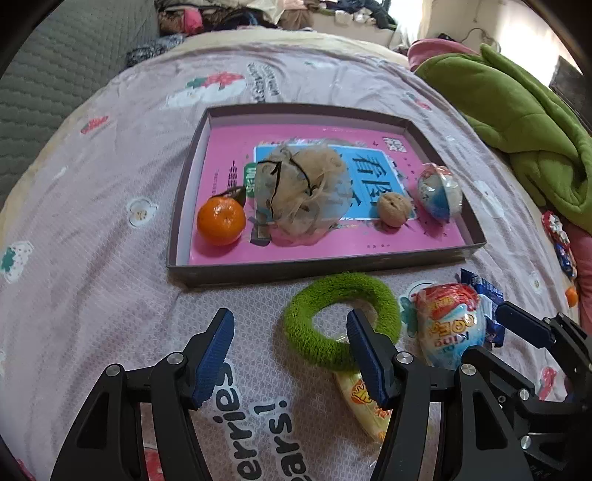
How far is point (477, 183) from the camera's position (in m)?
0.273

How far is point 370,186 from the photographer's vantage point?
233 mm

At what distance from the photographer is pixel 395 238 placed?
204 millimetres

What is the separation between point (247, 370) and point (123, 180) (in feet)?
0.801

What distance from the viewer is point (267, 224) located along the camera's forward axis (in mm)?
199

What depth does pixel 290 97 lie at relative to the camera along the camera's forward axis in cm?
31.9

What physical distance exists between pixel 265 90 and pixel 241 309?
36.4cm

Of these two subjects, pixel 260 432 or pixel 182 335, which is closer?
pixel 260 432

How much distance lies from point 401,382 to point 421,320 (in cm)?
10.0

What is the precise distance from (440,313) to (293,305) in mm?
102

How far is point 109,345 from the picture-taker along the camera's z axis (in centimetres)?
12.4

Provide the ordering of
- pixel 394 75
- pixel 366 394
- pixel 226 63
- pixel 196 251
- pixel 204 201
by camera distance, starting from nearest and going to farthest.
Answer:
pixel 366 394
pixel 196 251
pixel 204 201
pixel 226 63
pixel 394 75

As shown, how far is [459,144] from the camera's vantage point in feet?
1.070

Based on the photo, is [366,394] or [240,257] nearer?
[366,394]

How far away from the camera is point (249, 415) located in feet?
0.406

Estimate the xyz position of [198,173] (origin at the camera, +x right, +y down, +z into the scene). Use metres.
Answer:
(-0.097, -0.083, 0.211)

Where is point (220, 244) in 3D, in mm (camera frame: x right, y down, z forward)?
(-55, -7, 170)
